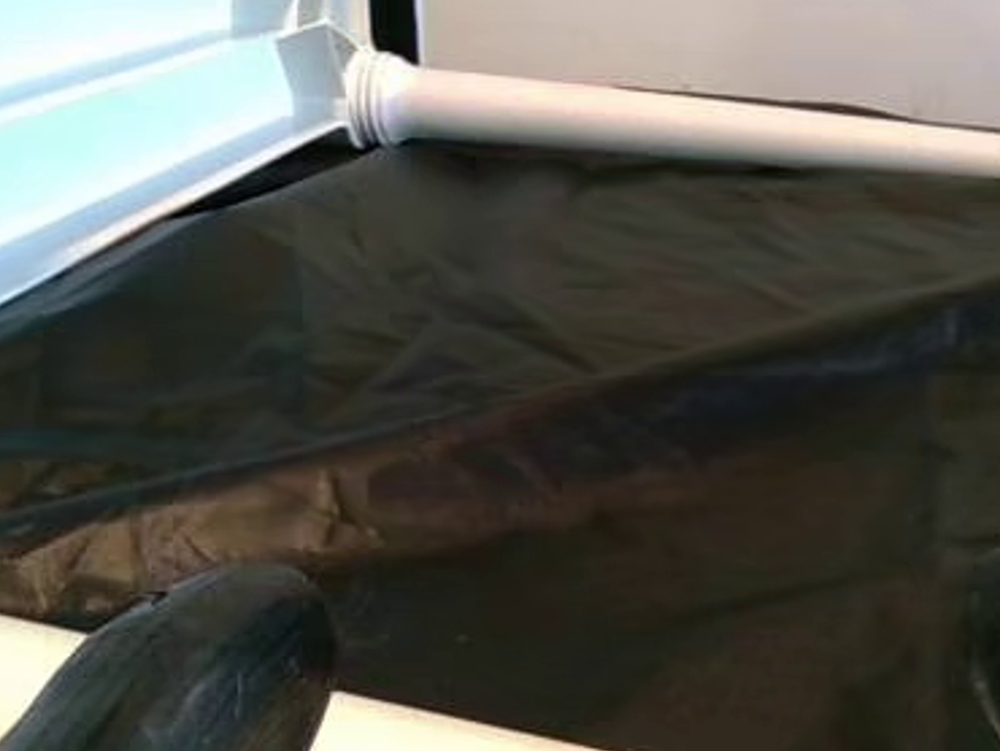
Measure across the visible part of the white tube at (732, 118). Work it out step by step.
True span ≈ 32.9 cm
Opposite edges: (348, 97), (998, 133)
Span in the image = √((998 − 348)² + (133 − 97)²) = 651 px
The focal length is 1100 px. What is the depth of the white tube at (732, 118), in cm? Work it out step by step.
Depth = focal length × true span / span in the image = 1100 × 32.9 / 651 = 55.6 cm
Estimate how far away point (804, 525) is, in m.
0.258
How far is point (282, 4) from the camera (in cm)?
50.0
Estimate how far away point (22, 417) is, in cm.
28.8
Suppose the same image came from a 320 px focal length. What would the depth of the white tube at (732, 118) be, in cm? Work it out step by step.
Depth = focal length × true span / span in the image = 320 × 32.9 / 651 = 16.2 cm
